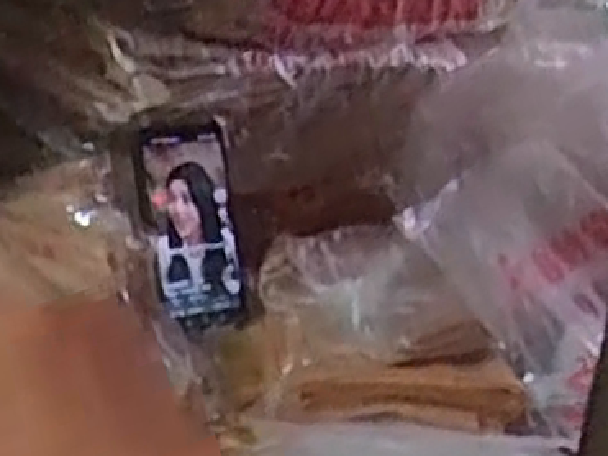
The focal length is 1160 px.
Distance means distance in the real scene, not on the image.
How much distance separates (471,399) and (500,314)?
0.061m

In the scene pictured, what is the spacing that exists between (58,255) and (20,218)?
0.053 metres

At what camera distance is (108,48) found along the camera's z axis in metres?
0.850

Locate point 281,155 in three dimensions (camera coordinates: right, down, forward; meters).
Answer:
(-0.019, -0.059, 0.939)

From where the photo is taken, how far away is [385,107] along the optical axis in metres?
1.032

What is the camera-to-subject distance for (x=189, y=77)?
0.849m

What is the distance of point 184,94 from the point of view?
33.39 inches

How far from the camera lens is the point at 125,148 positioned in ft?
2.748

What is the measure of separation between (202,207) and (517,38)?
38.1cm

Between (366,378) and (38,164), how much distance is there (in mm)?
291

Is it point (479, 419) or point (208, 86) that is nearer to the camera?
point (479, 419)

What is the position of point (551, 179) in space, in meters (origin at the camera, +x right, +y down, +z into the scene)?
(0.178, -0.035, 0.848)

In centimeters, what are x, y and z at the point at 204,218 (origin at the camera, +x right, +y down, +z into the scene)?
(-7.5, -0.7, 86.6)

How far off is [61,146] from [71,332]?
602 mm

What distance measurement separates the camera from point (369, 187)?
1039 mm

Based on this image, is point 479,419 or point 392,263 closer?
point 479,419

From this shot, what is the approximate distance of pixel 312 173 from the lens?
3.191 feet

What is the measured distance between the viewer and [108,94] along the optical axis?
861 mm

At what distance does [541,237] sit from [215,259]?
240mm

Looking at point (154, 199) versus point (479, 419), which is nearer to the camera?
point (479, 419)

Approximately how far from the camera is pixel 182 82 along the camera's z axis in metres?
0.847
